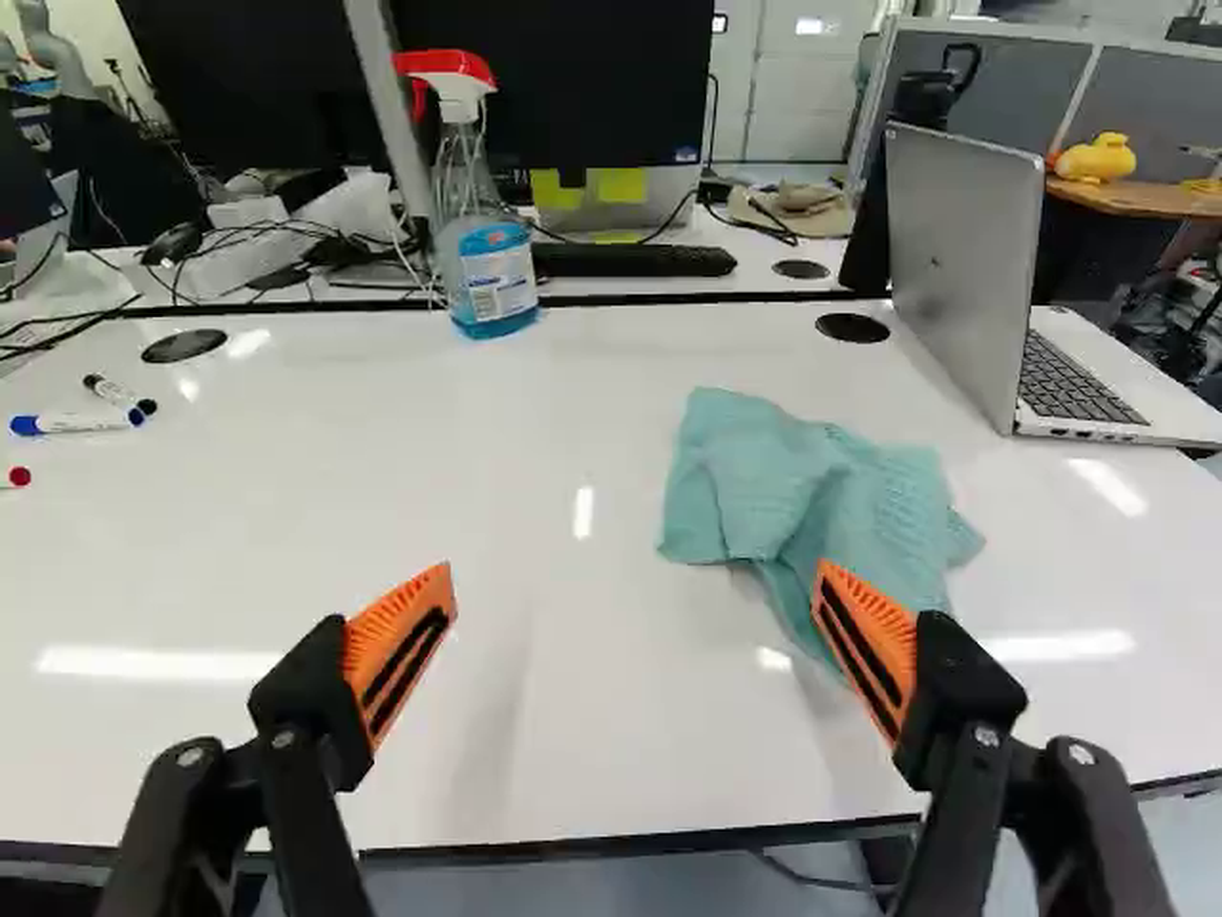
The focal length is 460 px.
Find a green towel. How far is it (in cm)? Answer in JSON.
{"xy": [812, 497], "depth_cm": 25.7}
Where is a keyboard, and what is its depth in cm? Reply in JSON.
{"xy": [634, 260], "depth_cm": 70.1}
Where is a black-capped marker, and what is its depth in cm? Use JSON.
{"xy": [121, 396], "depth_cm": 43.9}
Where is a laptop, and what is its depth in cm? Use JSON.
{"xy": [965, 268], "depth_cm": 39.9}
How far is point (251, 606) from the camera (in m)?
0.273
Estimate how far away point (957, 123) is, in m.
1.774
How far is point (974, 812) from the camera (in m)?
0.089
